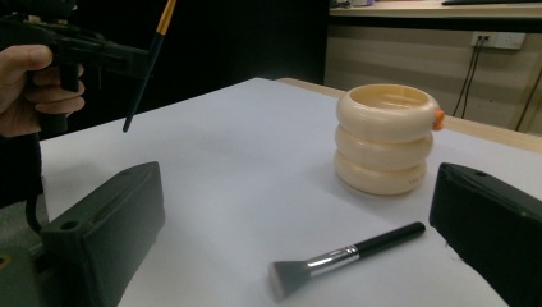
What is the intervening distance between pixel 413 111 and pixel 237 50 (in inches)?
35.68

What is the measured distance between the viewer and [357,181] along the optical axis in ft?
0.994

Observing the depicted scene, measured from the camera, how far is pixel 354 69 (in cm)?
168.3

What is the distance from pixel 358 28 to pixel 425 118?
1.520 metres

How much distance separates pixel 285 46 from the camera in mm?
1227

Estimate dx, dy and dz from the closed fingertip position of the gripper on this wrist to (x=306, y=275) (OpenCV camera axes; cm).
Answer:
(1.9, 8.7, 10.4)

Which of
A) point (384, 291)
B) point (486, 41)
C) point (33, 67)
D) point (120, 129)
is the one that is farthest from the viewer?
point (486, 41)

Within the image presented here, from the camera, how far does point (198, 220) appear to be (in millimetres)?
290

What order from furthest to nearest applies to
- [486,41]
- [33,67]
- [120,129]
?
[486,41] → [120,129] → [33,67]

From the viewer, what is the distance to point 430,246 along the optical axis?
0.796 ft

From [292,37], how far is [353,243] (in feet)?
3.783

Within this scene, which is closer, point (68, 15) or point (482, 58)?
point (68, 15)

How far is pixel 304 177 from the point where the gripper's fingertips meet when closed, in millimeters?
234

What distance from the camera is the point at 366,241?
0.784 ft

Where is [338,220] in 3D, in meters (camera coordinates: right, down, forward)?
(0.068, 0.067, 0.277)

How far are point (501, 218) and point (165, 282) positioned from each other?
0.780 feet

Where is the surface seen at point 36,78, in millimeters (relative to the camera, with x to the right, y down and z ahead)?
(-223, -72, 263)

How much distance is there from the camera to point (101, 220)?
0.061m

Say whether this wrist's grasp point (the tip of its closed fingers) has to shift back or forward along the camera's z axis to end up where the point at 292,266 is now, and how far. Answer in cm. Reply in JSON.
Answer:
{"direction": "forward", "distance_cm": 10.3}

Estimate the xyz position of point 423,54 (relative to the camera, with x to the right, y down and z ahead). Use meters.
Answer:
(0.774, -0.500, 1.386)

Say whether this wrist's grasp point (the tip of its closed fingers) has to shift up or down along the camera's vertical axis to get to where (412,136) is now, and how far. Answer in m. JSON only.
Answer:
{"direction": "up", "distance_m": 0.025}

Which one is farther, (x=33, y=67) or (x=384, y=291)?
(x=33, y=67)

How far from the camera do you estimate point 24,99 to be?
0.905 feet

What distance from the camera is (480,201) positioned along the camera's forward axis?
6.5 cm

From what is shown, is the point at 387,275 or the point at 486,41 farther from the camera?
the point at 486,41

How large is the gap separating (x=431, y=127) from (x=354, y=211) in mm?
110

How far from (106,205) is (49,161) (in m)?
0.459
